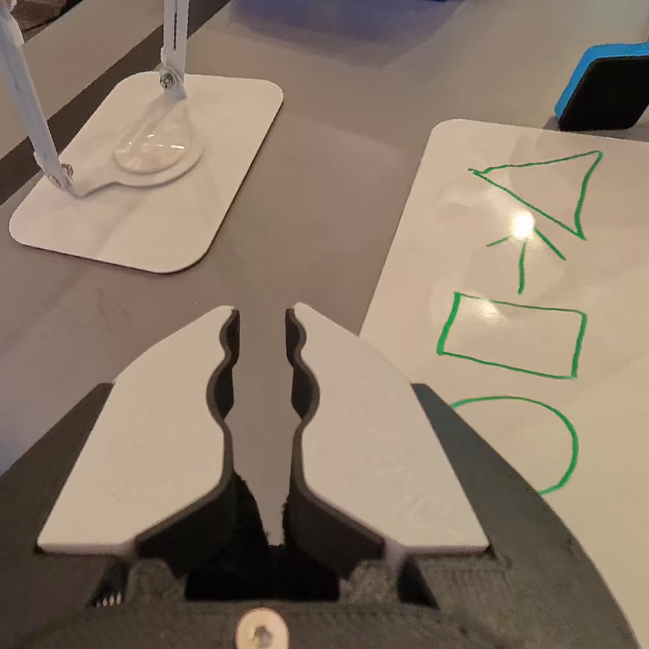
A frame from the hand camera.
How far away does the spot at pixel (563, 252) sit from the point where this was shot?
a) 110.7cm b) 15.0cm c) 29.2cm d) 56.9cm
c
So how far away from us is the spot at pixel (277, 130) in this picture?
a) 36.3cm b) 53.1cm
a
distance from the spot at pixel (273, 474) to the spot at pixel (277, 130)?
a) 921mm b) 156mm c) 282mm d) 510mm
c
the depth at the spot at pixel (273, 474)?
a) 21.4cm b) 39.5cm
a
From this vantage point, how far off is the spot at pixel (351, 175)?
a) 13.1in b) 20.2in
a
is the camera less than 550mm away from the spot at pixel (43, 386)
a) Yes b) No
a
